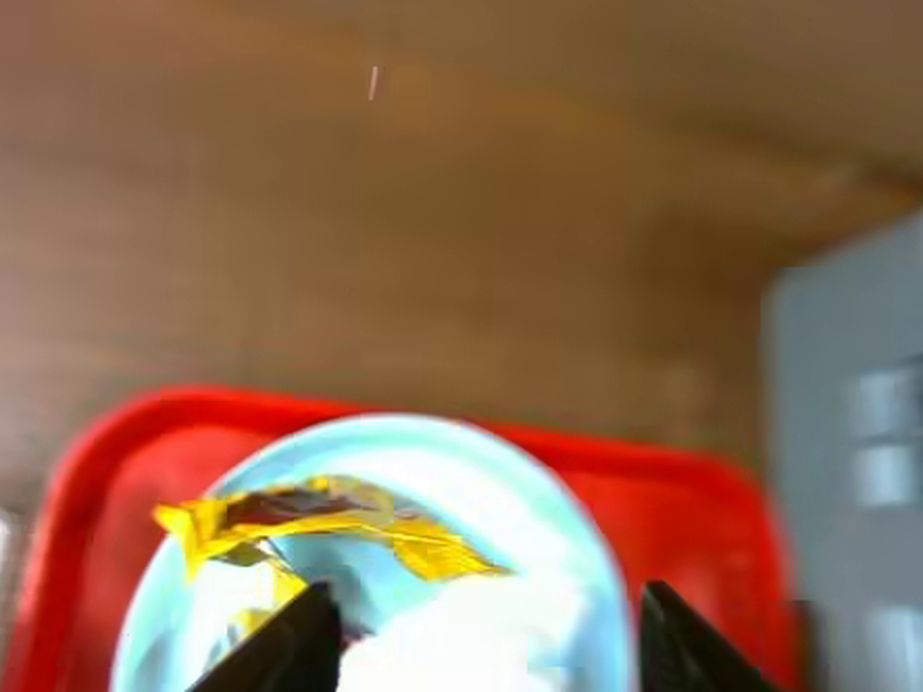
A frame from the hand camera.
Vertical direction in the photo, the white tissue seen at (463, 636) to the yellow scrap seen at (328, 522): up.
To avoid the white tissue seen at (463, 636), the gripper should sidestep right.
Looking at the gripper, you'd find the yellow scrap seen at (328, 522) off to the left in this shot.
